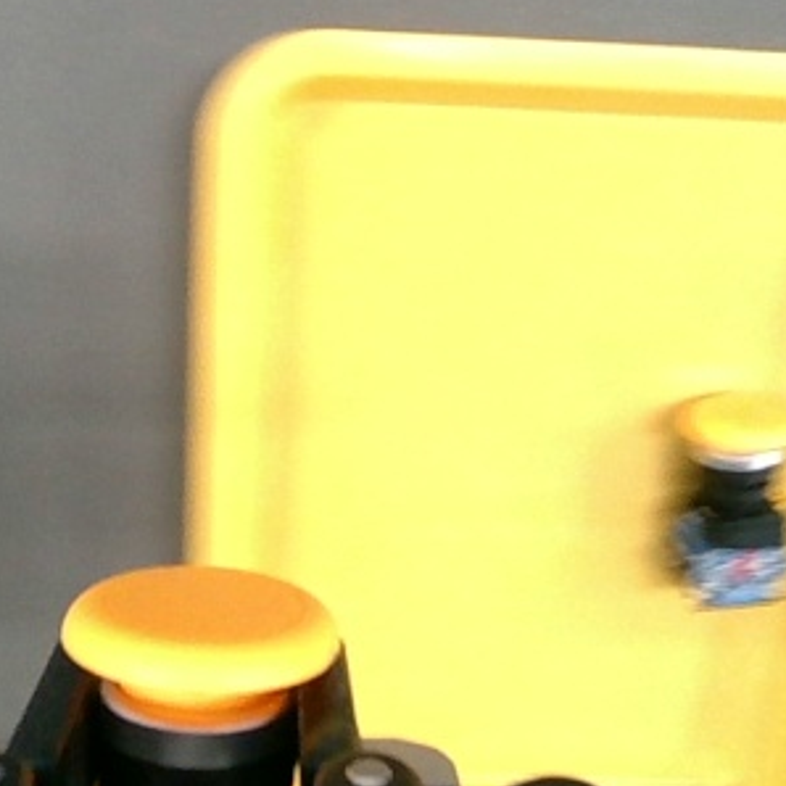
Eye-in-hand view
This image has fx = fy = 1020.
The yellow button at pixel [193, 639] is placed, relative to the tray at pixel [481, 249], to the left in this shot.
Pushing the yellow button to the tray at pixel [481, 249] moves it, in depth from the camera, farther
Sliding the yellow button over to the tray at pixel [481, 249] would move it in the image in this vertical direction: up.
